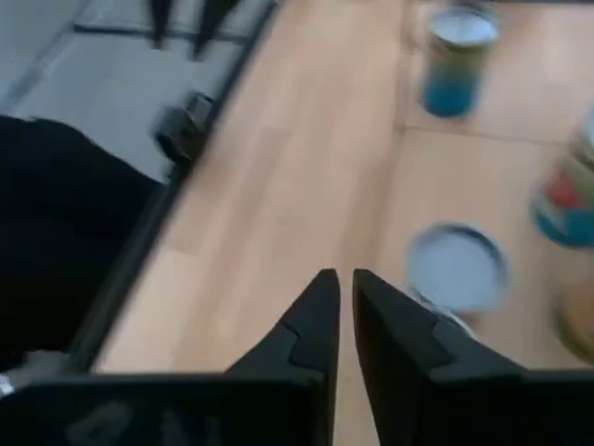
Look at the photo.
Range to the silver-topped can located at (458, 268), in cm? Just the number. 27.0
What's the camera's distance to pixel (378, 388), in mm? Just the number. 86
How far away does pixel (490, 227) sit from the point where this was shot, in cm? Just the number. 33.5
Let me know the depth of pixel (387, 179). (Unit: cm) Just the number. 42.9
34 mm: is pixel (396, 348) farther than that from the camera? yes
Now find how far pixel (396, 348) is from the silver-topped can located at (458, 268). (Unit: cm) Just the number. 21.8
